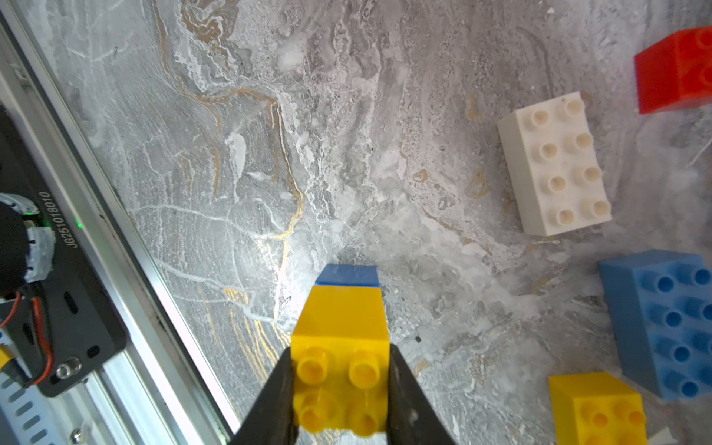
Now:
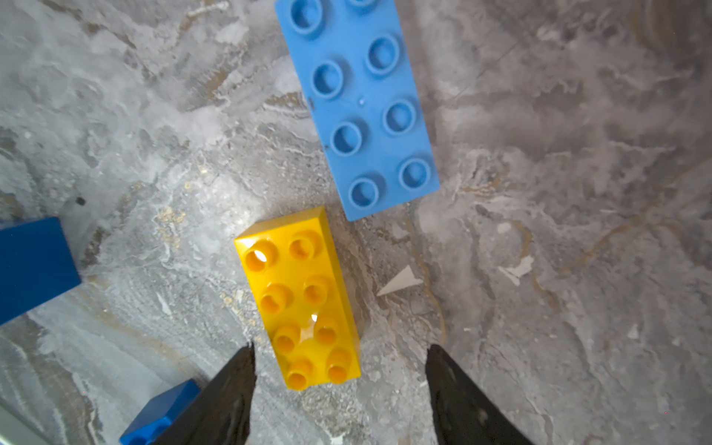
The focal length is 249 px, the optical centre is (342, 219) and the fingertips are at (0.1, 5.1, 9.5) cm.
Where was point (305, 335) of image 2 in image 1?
out of view
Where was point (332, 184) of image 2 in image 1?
[613, 358]
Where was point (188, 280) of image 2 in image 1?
[482, 410]
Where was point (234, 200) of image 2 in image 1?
[535, 357]
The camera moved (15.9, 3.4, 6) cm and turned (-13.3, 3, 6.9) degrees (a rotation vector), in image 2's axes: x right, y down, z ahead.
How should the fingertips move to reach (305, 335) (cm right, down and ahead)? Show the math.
Same point in image 1: out of view, so can't triangulate
Estimated depth ≈ 9.8 cm
Right of the camera ≈ -1.5 cm
Down from the camera ≈ 4.3 cm
Offset = (right, down, depth) − fingertips = (-1.5, 4.3, 9.8) − (0.1, 5.1, 9.5) = (-1.6, -0.8, 0.3) cm
Between the fingers? maybe
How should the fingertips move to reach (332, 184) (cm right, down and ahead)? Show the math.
Same point in image 1: (613, 358)
Lens distortion: small
Corrected for the turn = (613, 358) rotated by (13.3, -3, -6.9) degrees = (577, 258)
Parallax in x = 577 − 332 = 245 px
Pixels from centre = 577 − 342 = 235 px
Depth = (focal length × move right − pixels from centre × move ahead) / parallax = (249 × 15.9 − 235 × 6) / 245 = (3959.1 − 1410) / 245 = 2549.1 / 245 = 10.4 cm
Right of the camera ≈ -0.4 cm
Down from the camera ≈ -1.3 cm
Offset = (right, down, depth) − fingertips = (-0.4, -1.3, 10.4) − (0.1, 5.1, 9.5) = (-0.5, -6.4, 0.9) cm
Between the fingers? no
